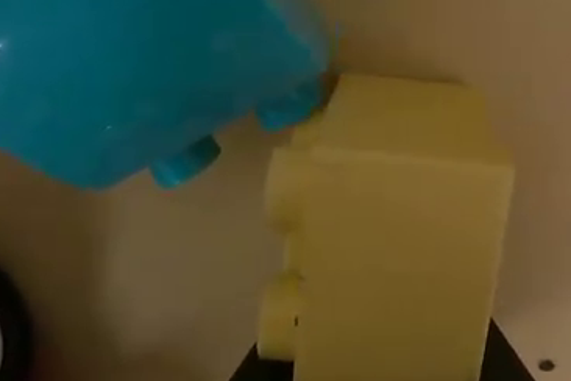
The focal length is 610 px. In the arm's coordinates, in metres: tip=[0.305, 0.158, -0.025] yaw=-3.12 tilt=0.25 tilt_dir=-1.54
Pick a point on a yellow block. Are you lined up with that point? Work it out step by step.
Yellow block: pixel (398, 269)
Spot straight below the gripper: (376, 323)
Gap right in the picture ~ 0.003 m
Gap up in the picture ~ 0.025 m
Picture right, in the arm's axes = (cos(yaw), sin(yaw)) = (cos(-3.12), sin(-3.12)) = (-1.000, -0.022)
Picture up, in the arm's axes = (-sin(yaw), cos(yaw)) = (0.022, -1.000)
Move = gap right * picture right + gap up * picture up = 0.003 * (-1.000, -0.022) + 0.025 * (0.022, -1.000) = (-0.002, -0.025) m
Goal = tip + move = (0.305, 0.158) + (-0.002, -0.025) = (0.303, 0.133) m
Length of the move = sqrt((-0.002)**2 + (-0.025)**2) = 0.025 m
Lined up (within 0.02 m)? 0.025 >= 0.02, so no
